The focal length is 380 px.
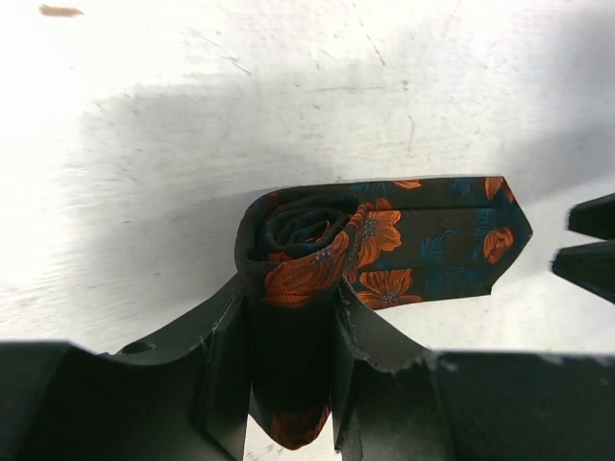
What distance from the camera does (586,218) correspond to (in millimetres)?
207

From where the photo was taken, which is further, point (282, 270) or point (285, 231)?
point (285, 231)

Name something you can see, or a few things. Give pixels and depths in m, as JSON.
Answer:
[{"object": "counter", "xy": [288, 77], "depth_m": 0.165}]

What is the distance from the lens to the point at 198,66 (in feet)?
0.493

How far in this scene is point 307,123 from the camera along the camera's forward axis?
174 millimetres

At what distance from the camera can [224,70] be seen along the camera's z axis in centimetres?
15.4

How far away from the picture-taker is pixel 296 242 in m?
0.134

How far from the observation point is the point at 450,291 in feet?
0.741

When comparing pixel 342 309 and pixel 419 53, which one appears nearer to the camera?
pixel 342 309

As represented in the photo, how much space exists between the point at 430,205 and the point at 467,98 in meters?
0.061

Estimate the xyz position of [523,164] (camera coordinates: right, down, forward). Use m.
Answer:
(0.137, -0.044, 0.235)

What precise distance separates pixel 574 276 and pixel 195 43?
0.200m

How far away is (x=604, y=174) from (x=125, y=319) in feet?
1.062

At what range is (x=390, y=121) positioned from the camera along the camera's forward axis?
0.191 metres

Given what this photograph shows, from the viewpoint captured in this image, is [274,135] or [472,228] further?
[472,228]

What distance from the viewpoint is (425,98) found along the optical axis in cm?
19.4

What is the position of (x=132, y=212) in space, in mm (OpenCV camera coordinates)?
(-72, -9, 156)
